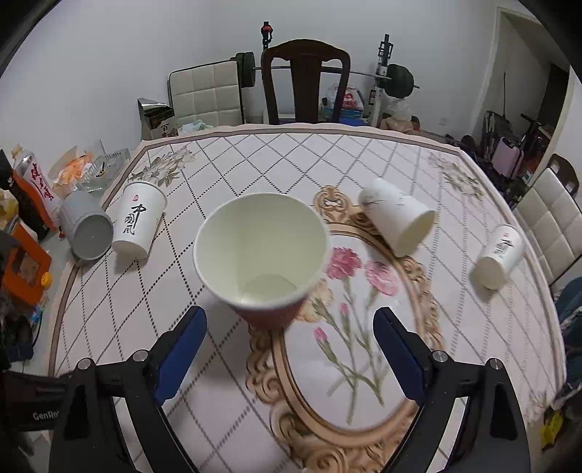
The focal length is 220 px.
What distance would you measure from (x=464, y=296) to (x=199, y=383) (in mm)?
333

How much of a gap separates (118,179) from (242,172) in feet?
0.980

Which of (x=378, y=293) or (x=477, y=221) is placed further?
(x=477, y=221)

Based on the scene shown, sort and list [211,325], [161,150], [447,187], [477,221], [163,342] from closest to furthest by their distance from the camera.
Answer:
[163,342], [211,325], [477,221], [447,187], [161,150]

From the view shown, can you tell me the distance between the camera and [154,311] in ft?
0.716

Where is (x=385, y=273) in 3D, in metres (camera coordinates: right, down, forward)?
(0.115, 0.032, 0.250)

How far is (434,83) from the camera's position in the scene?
1.561m

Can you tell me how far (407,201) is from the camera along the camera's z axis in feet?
0.758

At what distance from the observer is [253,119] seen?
203.3 cm

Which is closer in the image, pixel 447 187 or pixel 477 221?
pixel 477 221

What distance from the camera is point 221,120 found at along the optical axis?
3.489ft

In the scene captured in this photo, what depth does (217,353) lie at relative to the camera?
197mm

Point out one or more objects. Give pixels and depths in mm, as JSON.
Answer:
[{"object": "tablecloth", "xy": [255, 160], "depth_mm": 382}, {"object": "floral medallion", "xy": [349, 328], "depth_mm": 213}]

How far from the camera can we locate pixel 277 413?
6.46 inches

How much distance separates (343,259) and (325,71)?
178.0 cm

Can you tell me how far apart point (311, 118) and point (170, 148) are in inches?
31.22

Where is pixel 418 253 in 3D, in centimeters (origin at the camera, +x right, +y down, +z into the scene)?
(17.5, 0.8, 26.8)

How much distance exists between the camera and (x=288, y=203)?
0.159 m
